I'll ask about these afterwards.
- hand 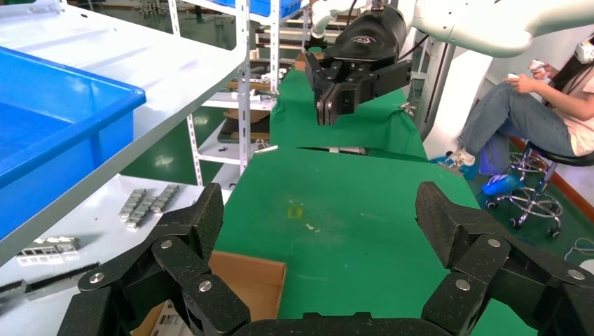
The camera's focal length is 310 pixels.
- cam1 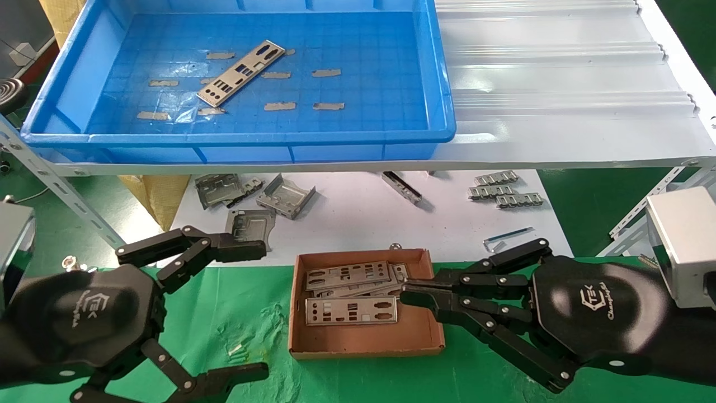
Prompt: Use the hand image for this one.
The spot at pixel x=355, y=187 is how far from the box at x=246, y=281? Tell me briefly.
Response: 38.9 cm

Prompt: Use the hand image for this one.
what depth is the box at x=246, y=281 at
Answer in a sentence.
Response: It's about 53.6 cm away.

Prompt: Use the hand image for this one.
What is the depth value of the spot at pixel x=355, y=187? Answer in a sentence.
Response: That's 80.1 cm.

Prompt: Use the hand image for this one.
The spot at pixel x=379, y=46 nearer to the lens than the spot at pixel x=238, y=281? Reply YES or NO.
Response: YES

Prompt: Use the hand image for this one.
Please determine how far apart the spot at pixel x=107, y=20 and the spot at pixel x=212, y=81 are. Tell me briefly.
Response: Best guess: 37.7 cm.

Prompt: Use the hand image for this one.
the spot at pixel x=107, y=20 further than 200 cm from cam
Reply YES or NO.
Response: NO

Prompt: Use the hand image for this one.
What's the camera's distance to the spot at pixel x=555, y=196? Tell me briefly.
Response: 248.9 cm or so.

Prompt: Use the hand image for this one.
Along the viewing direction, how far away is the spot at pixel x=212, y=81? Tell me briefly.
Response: 56.5 cm from the camera.

